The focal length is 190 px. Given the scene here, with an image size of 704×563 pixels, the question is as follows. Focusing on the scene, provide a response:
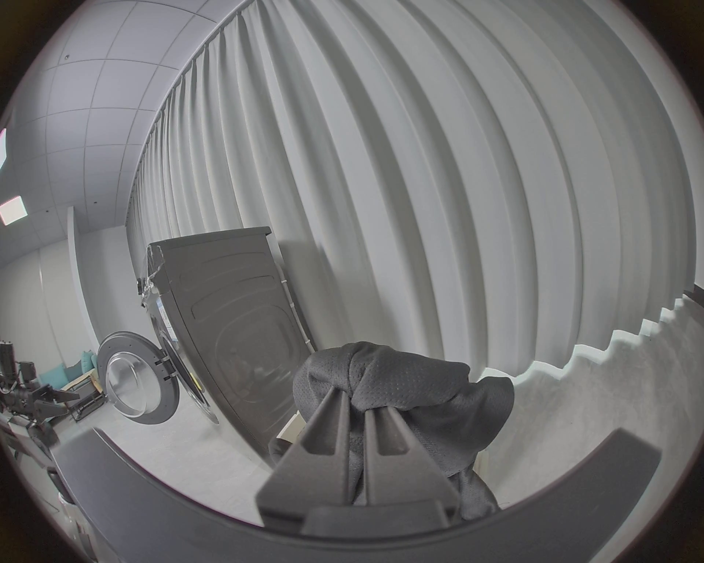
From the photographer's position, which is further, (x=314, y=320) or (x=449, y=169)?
(x=314, y=320)

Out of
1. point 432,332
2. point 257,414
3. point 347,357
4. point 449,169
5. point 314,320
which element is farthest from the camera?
point 314,320

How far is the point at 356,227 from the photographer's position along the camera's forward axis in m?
0.733

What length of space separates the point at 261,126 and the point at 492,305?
1.243 m

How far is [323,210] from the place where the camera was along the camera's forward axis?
68.7 cm

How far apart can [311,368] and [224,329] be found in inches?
19.51

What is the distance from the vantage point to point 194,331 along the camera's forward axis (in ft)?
1.236

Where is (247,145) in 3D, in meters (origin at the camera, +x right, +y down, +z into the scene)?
(-0.552, -0.714, 0.789)

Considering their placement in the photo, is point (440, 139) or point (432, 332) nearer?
point (440, 139)

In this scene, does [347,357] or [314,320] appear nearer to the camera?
[347,357]

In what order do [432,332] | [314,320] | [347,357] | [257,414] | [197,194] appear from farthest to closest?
1. [197,194]
2. [314,320]
3. [432,332]
4. [257,414]
5. [347,357]

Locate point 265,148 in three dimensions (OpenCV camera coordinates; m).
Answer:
(-0.396, -0.601, 0.711)

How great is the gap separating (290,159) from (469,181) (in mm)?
717

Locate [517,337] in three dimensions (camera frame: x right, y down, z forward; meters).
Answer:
(0.589, 0.200, 0.531)

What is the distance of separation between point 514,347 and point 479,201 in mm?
536

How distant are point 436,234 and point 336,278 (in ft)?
1.305

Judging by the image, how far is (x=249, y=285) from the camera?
0.556m

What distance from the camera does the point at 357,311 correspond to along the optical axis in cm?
75.9

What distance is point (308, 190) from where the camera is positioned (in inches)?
26.61

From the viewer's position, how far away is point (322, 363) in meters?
0.089

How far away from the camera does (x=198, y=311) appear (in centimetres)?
40.0

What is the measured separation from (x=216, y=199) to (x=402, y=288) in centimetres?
110.5

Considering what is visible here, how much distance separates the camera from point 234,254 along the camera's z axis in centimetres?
52.6
